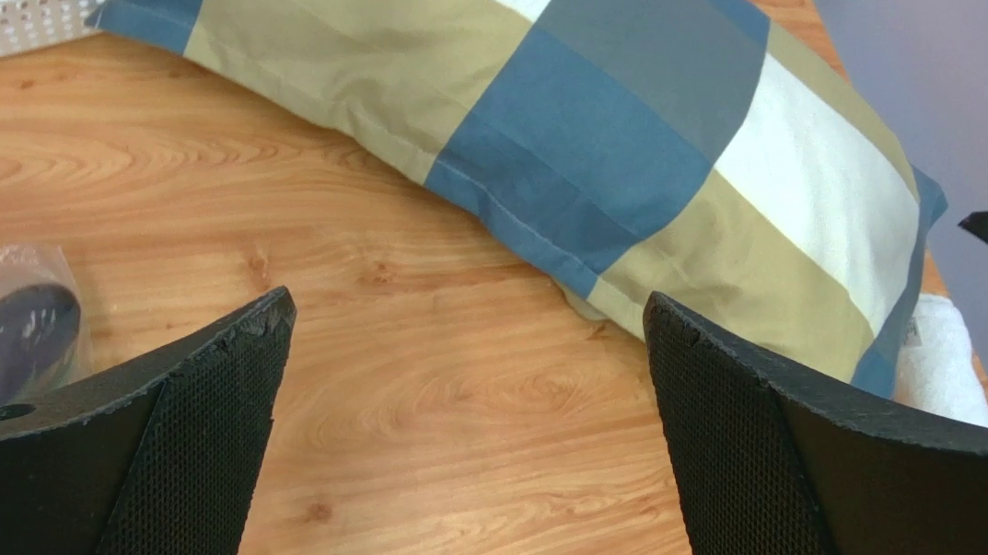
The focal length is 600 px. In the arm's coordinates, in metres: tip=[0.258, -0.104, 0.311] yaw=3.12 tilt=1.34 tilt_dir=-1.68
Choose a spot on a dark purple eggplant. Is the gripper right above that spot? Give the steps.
Dark purple eggplant: pixel (17, 337)
Spot straight below the gripper: (315, 437)
Error right in the picture ~ -0.172 m
Error up in the picture ~ 0.037 m
Picture right, in the arm's axes = (cos(yaw), sin(yaw)) = (cos(3.12), sin(3.12)) = (-1.000, 0.022)
Picture up, in the arm's axes = (-sin(yaw), cos(yaw)) = (-0.022, -1.000)
Move = error right * picture right + error up * picture up = -0.172 * (-1.000, 0.022) + 0.037 * (-0.022, -1.000) = (0.171, -0.041) m
Goal = tip + move = (0.258, -0.104) + (0.171, -0.041) = (0.429, -0.145) m
Distance to move = sqrt(0.171**2 + (-0.041)**2) = 0.176 m
Lined up (within 0.02 m)? 0.176 >= 0.02, so no
